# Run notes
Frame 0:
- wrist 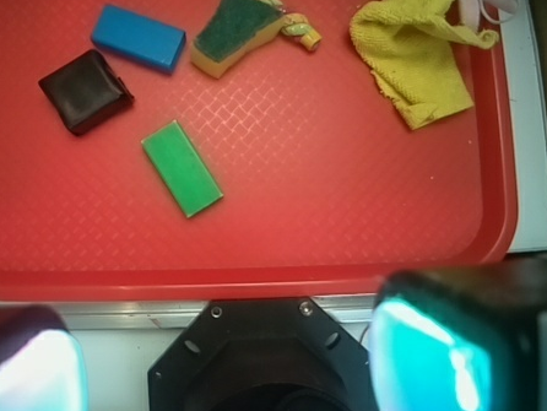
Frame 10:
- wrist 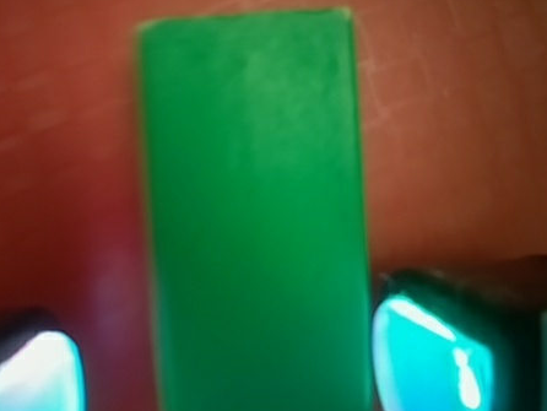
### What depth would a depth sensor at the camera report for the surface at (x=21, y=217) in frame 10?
0.063 m.

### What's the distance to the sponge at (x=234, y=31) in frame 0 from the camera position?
0.256 m.

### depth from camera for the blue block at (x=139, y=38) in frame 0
0.263 m.

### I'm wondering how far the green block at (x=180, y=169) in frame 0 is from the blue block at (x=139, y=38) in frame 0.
0.096 m.

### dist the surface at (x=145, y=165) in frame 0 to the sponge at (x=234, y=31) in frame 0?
0.108 m.

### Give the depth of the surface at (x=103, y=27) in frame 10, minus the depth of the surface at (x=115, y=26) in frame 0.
-0.199 m.

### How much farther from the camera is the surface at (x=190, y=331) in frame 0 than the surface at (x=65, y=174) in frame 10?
0.198 m.

